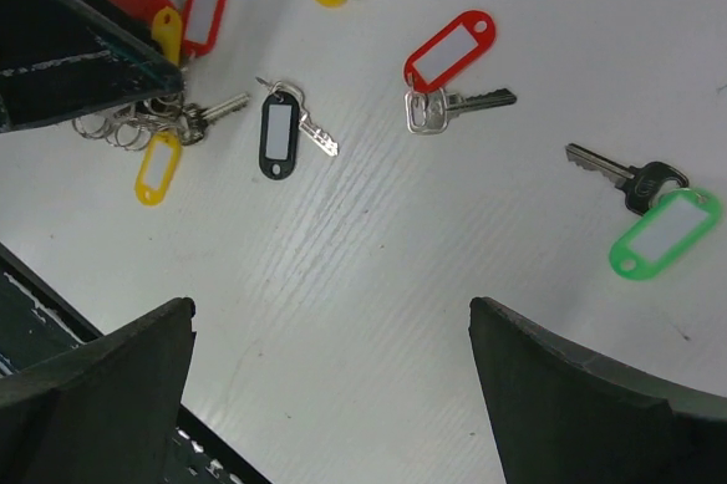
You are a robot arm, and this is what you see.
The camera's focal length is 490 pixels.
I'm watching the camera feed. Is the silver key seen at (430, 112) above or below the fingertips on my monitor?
Above
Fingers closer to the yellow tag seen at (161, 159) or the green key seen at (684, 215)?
The green key
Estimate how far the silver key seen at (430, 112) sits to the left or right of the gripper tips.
Right by 49 millimetres
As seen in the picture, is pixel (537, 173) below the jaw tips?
No
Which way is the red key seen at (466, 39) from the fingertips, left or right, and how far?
Right by 65 millimetres
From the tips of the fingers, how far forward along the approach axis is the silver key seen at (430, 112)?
Approximately 127 millimetres
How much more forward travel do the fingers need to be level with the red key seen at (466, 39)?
Approximately 147 millimetres
